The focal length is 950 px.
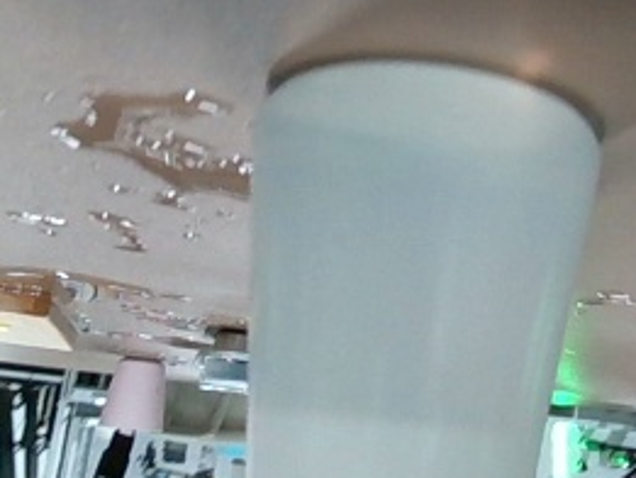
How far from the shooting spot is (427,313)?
0.16 metres

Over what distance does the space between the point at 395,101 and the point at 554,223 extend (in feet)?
0.12

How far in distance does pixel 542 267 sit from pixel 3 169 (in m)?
0.19

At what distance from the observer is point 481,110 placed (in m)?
0.16

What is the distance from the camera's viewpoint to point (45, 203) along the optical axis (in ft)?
1.12

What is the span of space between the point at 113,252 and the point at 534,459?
0.28 metres

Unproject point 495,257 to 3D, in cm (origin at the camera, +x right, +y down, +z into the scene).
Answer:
(3.1, 0.3, 16.2)

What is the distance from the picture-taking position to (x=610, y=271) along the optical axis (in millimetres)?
330

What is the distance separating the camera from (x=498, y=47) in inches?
6.05

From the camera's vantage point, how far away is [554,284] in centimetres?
17.4

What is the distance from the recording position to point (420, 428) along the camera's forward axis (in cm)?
15.9

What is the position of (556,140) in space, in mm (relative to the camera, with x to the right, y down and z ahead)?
(44, -18, 168)

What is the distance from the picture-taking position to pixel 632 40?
0.14 metres

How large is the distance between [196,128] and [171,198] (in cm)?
8.1

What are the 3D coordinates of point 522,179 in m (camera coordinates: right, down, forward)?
(0.036, -0.011, 0.164)

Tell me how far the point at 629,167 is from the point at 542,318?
5.6 centimetres

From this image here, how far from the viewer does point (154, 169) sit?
0.27 meters

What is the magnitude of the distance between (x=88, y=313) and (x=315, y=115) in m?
0.59
